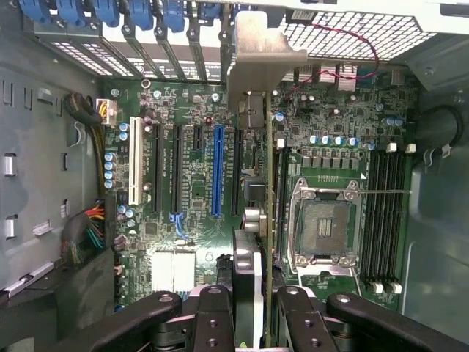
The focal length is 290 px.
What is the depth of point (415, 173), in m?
0.301
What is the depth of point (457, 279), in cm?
24.1
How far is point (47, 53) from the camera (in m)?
0.204
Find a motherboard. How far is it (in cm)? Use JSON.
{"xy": [183, 163], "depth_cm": 29.5}
